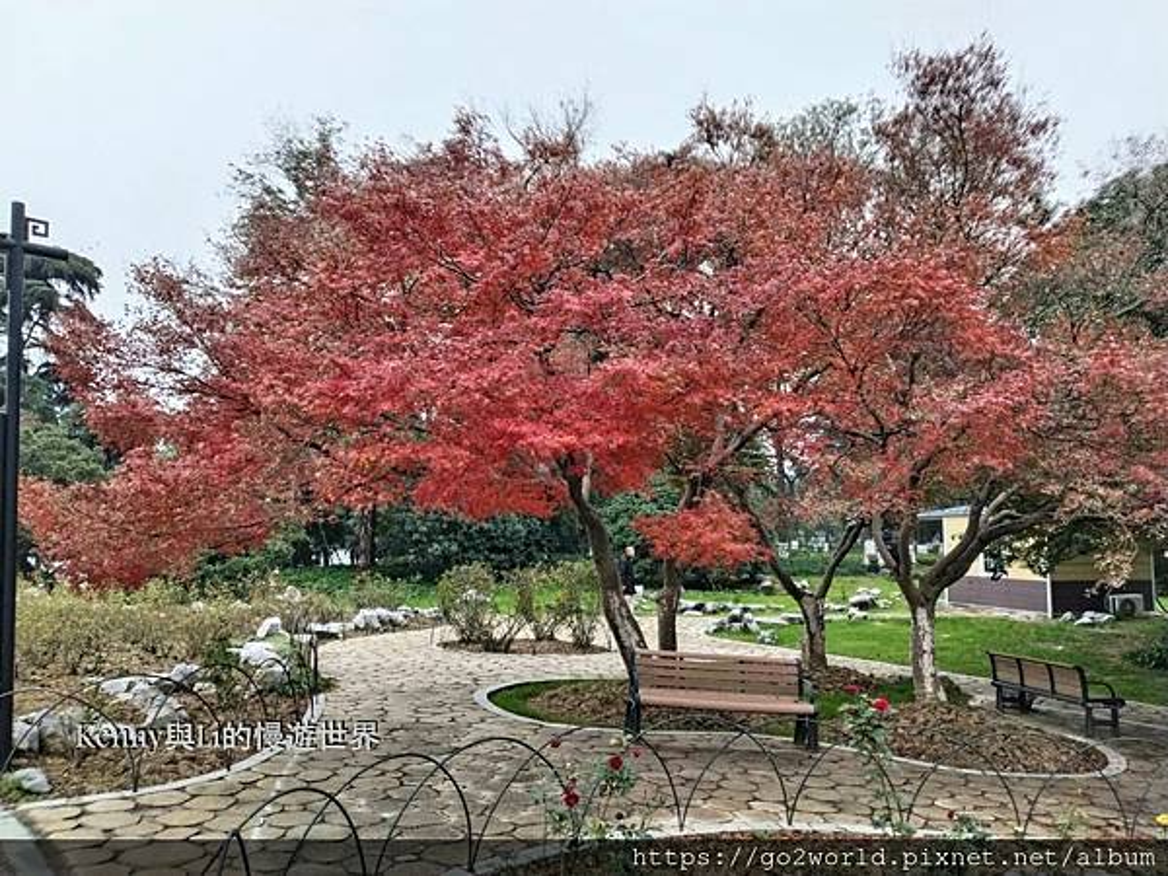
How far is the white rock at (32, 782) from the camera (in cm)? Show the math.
Opposite edges: (9, 780), (49, 780)
True size ≈ 24.8 cm
Size in the image = 49 − 9 = 40 px
Focal length ≈ 780 px
Distance = focal length × true size / size in the image = 780 × 24.8 / 40 = 483.6 cm
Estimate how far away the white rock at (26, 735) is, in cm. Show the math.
Opposite edges: (24, 720), (24, 752)
True size ≈ 23.2 cm
Size in the image = 752 − 720 = 32 px
Distance = focal length × true size / size in the image = 780 × 23.2 / 32 = 565.5 cm
